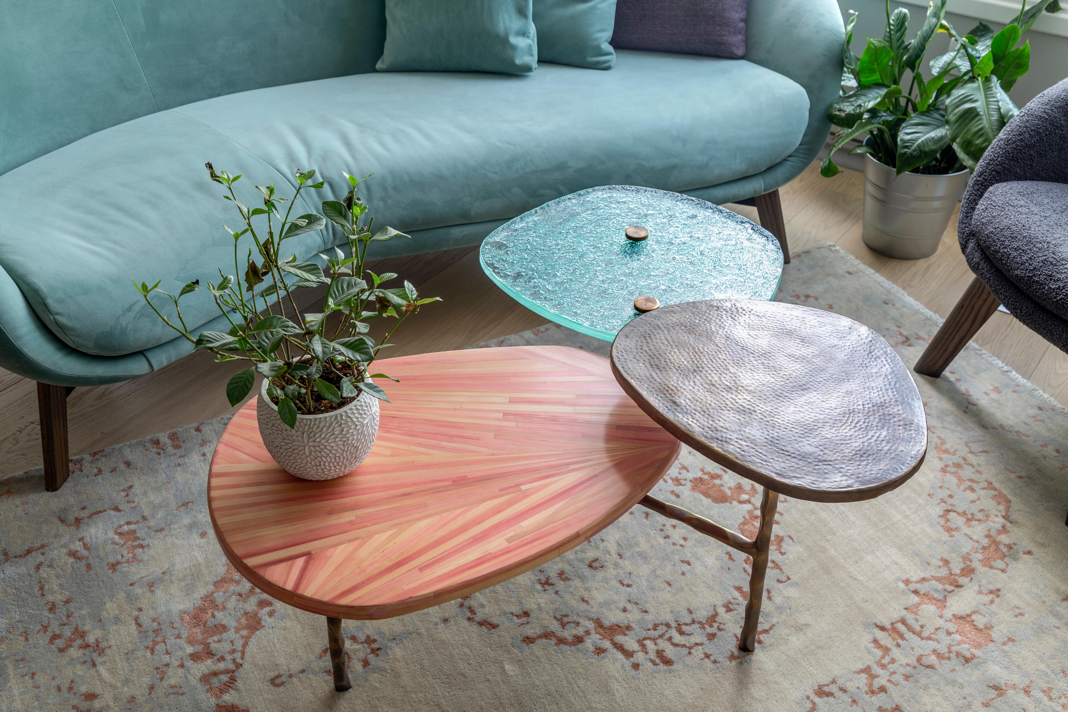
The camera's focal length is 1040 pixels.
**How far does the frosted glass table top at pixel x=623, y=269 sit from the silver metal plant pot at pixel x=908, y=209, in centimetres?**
They're about 91cm apart.

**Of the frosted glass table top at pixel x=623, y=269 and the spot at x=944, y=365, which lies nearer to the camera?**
That would be the frosted glass table top at pixel x=623, y=269.

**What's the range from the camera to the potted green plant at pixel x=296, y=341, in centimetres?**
About 118cm.

